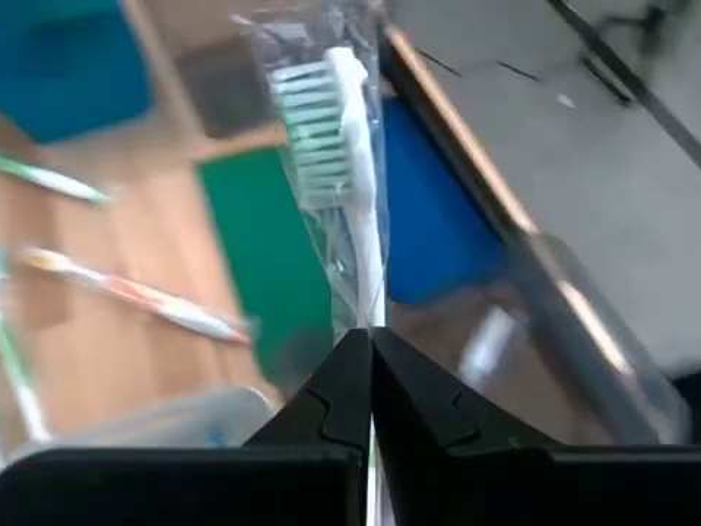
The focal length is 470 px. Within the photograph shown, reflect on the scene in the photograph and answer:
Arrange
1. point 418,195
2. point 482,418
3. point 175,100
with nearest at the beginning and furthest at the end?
point 482,418 < point 418,195 < point 175,100

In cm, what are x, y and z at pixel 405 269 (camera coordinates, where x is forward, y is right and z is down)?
(36.9, 4.2, 0.5)

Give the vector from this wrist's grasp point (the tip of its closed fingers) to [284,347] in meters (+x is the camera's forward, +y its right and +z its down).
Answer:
(0.226, -0.054, 0.042)

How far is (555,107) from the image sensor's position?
5.442 ft

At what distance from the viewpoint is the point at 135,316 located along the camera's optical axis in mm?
340

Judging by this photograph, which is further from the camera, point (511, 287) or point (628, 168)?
point (628, 168)

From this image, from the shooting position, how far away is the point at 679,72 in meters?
1.782

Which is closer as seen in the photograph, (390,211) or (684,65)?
(390,211)

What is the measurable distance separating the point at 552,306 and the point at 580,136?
4.961 feet

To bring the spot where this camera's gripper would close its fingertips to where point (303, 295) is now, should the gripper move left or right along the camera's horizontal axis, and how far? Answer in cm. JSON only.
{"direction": "left", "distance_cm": 4.2}

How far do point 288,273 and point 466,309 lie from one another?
0.137 metres

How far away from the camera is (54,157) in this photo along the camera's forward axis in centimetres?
39.9

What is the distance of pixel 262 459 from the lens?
0.034 m

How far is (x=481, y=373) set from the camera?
1.083 feet

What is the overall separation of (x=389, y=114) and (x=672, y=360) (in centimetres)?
123.5

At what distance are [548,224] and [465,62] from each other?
0.706 metres

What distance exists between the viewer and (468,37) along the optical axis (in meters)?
1.795

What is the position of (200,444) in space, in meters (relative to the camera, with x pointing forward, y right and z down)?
(0.294, -0.095, 0.115)

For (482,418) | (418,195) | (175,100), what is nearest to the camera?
(482,418)

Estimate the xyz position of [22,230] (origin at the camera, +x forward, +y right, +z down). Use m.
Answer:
(0.365, -0.264, -0.026)

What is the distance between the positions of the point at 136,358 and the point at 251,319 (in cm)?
8.5

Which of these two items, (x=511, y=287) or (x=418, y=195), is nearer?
(x=511, y=287)

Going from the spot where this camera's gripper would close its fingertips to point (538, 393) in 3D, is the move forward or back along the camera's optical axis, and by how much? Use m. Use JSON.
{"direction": "forward", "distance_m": 0.222}

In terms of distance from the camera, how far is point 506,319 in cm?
35.0

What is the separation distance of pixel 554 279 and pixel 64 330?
34.0 cm

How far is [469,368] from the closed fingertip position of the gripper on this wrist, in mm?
242

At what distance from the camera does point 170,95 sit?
1.437 ft
